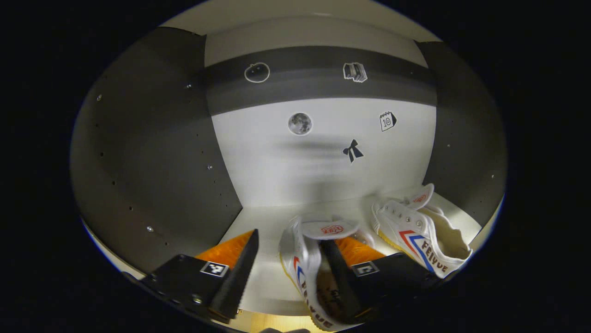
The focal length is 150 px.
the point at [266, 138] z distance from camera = 23.7 centimetres
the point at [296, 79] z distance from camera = 18.7 centimetres
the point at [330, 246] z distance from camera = 10.4 centimetres
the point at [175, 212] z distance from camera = 12.3 centimetres
